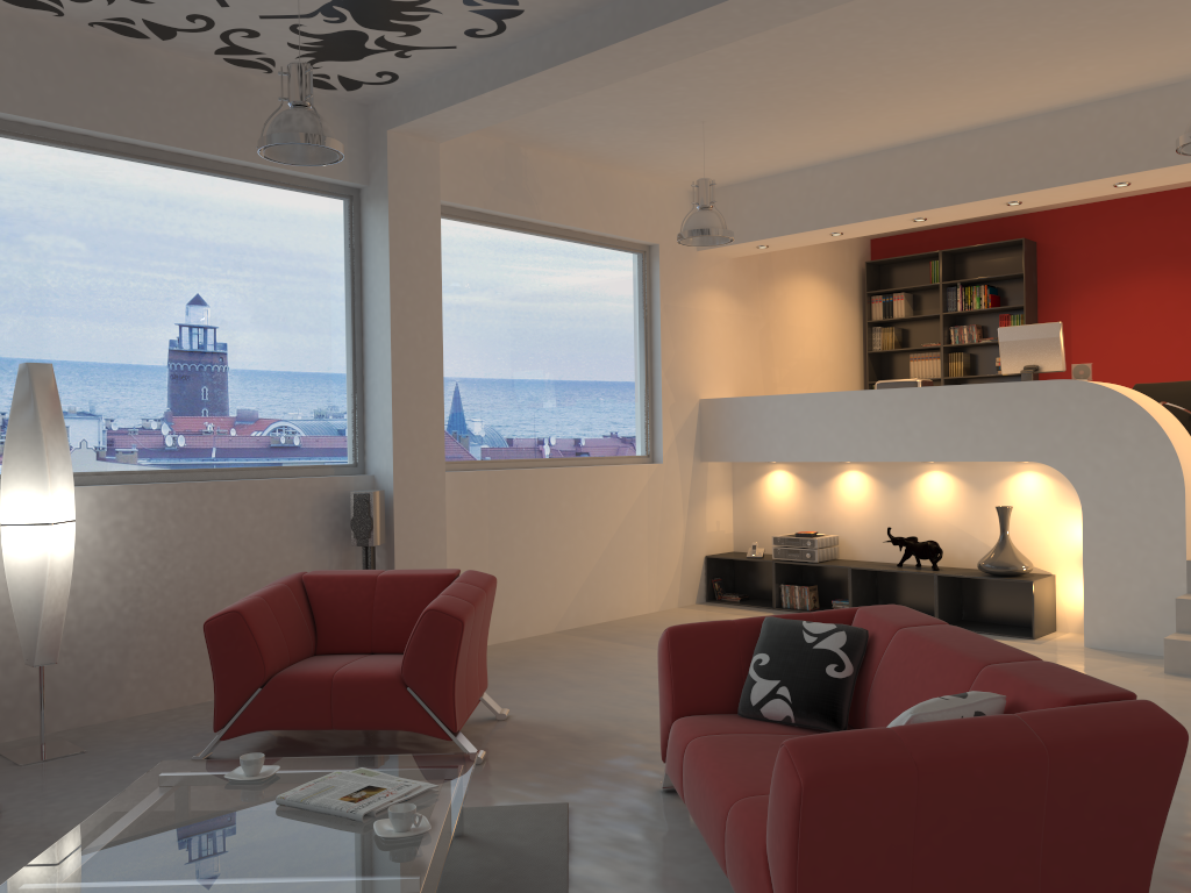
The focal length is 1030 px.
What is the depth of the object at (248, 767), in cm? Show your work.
Edges: (225, 773), (279, 770)
Real size ≈ 17.6 cm
Size in the image = sqrt((279 - 225)^2 + (773 - 770)^2) = 54 px
Depth = focal length * real size / size in the image = 1030 * 17.6 / 54 = 335.7 cm
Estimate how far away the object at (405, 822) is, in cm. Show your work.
Edges: (374, 831), (430, 823)
Real size ≈ 15.9 cm
Size in the image = sqrt((430 - 374)^2 + (831 - 823)^2) = 57 px
Depth = focal length * real size / size in the image = 1030 * 15.9 / 57 = 287.3 cm
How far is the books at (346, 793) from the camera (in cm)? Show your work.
Edges: (276, 801), (435, 787)
Real size ≈ 49.1 cm
Size in the image = sqrt((435 - 276)^2 + (801 - 787)^2) = 160 px
Depth = focal length * real size / size in the image = 1030 * 49.1 / 160 = 316.1 cm
